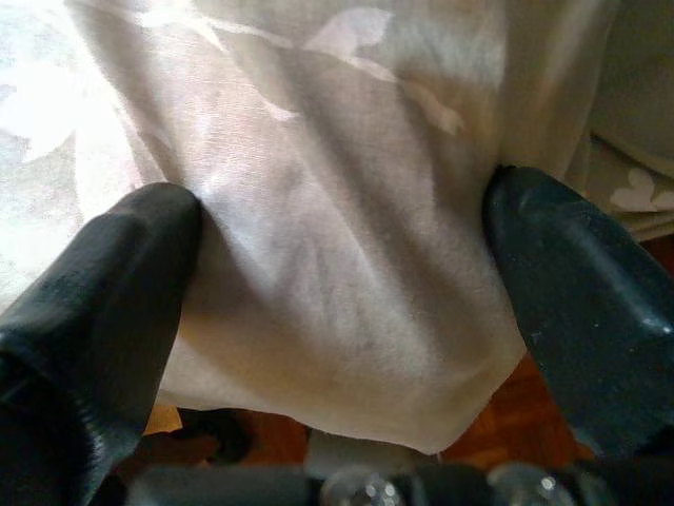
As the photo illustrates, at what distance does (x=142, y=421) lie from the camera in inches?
2.92

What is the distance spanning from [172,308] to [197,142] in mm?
34

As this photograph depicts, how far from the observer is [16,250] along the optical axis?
0.103 m

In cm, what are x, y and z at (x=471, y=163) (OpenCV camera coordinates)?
(2.6, -1.6, 8.4)

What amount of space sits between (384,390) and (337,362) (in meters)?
0.014

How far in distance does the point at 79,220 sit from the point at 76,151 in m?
0.016

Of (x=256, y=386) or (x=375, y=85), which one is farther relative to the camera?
(x=256, y=386)

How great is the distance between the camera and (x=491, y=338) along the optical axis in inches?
3.79

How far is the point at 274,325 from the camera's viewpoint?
9.5 cm

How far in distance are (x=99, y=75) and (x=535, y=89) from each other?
0.292 ft

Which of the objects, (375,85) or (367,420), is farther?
(367,420)

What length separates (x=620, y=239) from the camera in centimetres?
6.4

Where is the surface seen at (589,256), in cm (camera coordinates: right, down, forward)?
(3.8, 0.1, 6.3)

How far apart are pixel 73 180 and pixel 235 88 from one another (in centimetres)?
4.9

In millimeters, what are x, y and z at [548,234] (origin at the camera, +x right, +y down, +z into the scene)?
(35, -2, 71)

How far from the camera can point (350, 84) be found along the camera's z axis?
0.245 ft

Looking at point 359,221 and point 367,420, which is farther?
point 367,420

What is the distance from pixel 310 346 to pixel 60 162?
72 mm

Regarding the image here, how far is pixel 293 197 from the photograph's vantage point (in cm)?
8.4

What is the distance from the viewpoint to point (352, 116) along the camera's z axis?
0.248ft

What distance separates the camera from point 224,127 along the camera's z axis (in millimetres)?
84
